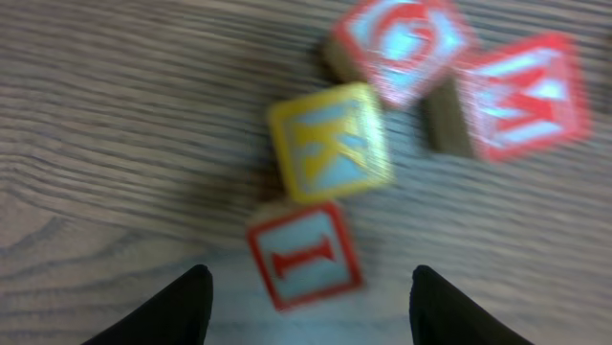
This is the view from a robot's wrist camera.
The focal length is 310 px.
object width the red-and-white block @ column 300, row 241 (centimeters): 3.0
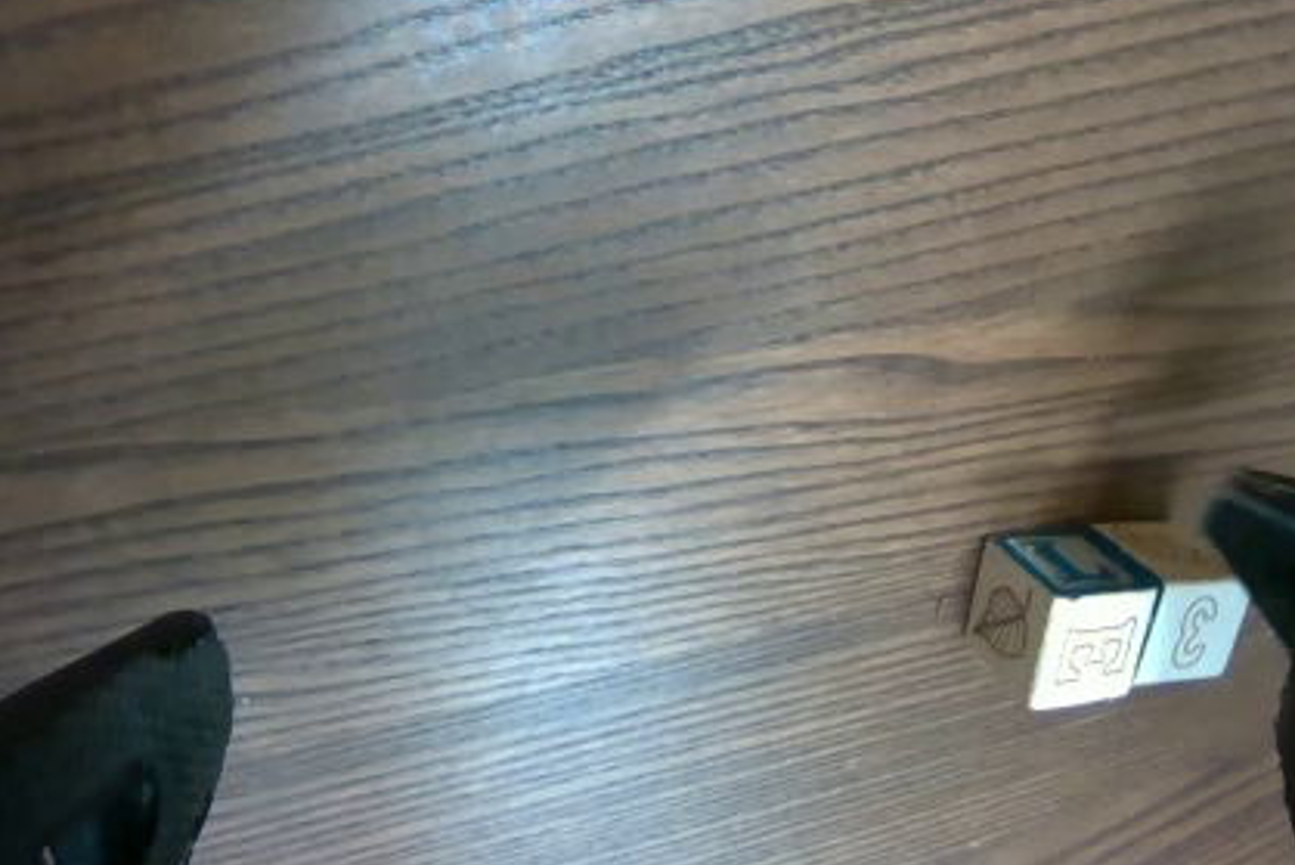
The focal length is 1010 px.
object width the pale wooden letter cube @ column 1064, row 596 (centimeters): 4.5
